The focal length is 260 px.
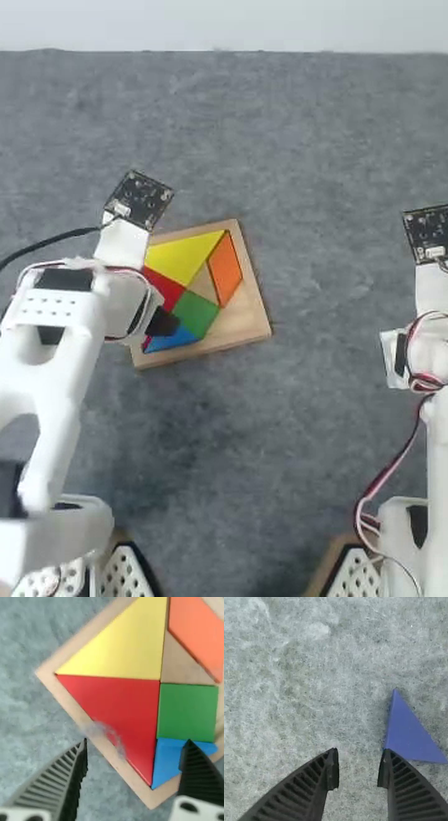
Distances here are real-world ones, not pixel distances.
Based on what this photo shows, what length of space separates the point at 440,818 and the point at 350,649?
133 millimetres

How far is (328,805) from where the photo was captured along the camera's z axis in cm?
18.6

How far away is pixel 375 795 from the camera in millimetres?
185

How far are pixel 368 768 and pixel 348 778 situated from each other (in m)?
0.017

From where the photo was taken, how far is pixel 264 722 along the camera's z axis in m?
0.186

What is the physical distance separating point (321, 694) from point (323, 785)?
0.087 m

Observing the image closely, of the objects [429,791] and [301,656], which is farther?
[301,656]

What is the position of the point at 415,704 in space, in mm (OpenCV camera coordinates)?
(58, -4, 185)

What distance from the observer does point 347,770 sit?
186 millimetres

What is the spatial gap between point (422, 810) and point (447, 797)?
0.116m

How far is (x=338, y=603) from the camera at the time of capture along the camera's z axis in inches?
7.30

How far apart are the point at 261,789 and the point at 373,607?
0.499ft

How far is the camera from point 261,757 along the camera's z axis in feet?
0.611

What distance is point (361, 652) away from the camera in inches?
7.30

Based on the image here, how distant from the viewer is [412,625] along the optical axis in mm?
185

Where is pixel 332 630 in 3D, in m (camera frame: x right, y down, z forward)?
(-0.002, -0.055, 0.185)

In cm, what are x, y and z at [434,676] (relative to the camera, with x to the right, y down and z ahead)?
(7.2, -2.4, 18.5)

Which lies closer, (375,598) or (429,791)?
(429,791)

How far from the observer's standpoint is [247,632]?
18.6cm

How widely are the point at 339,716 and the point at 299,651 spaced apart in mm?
53
